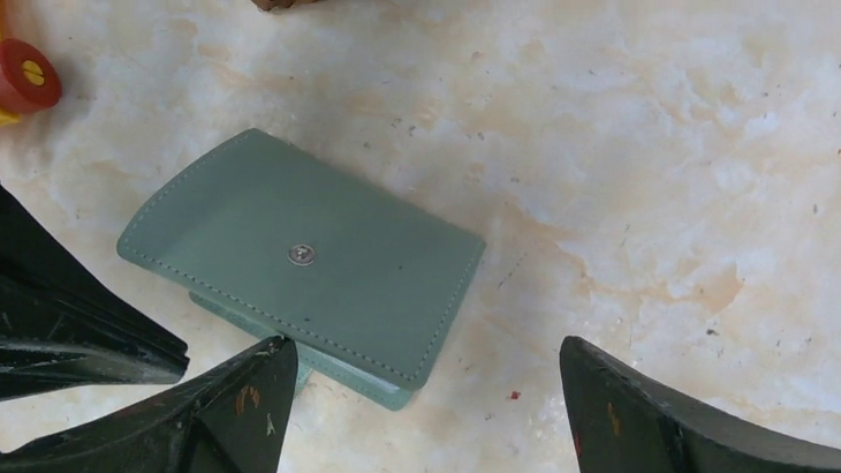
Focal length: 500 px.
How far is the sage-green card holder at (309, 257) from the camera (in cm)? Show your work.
Physical size ≈ 10.2 cm
Edges: (163, 187), (447, 329)
Apparent size = √((447 − 163)² + (329 − 187)²) = 318 px
Depth = focal length × physical size / apparent size = 500 × 10.2 / 318 = 16.0 cm
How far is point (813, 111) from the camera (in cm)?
18.8
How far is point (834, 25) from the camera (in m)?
0.19
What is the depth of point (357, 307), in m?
0.15
